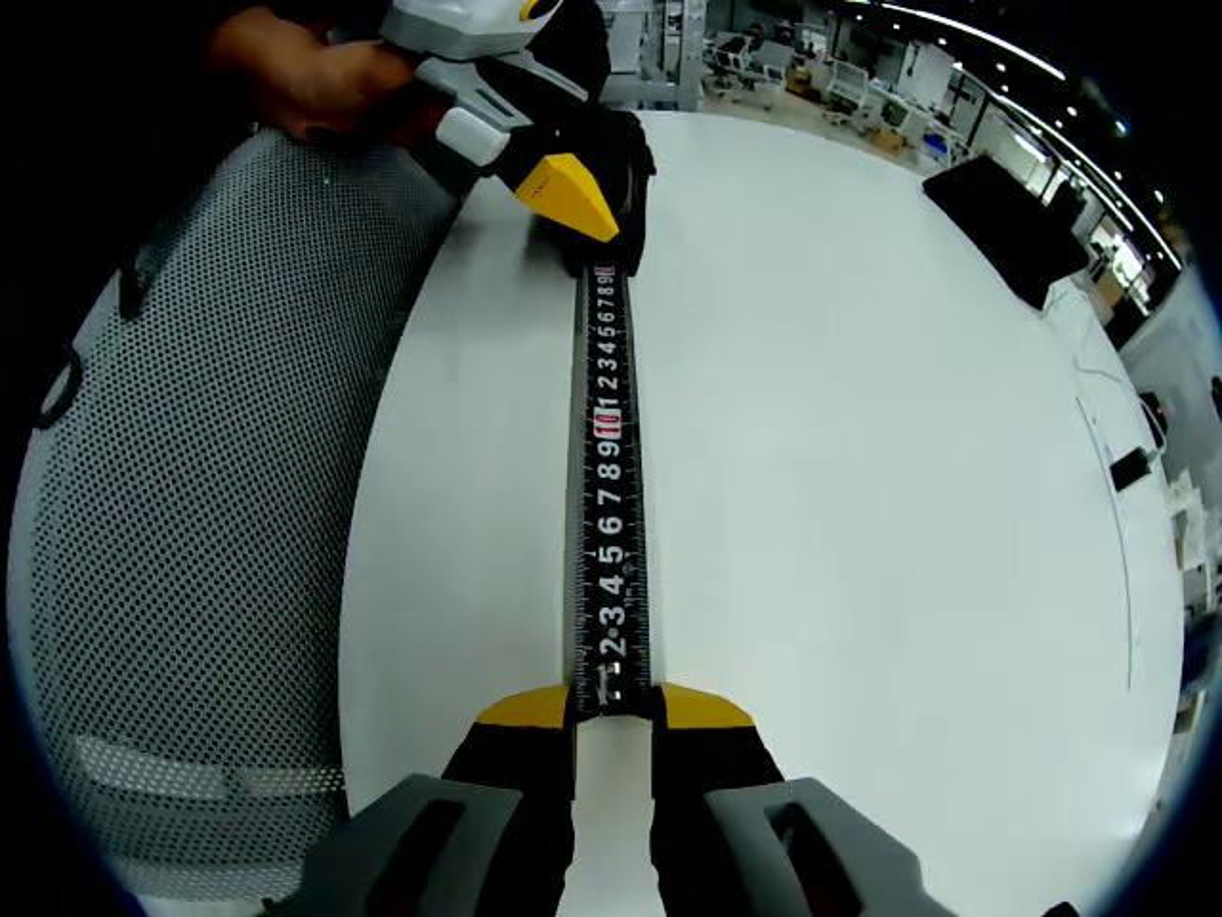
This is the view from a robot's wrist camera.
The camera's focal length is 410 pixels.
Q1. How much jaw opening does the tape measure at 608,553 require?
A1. approximately 2.1 cm

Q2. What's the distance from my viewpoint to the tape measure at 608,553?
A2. approximately 12.1 cm

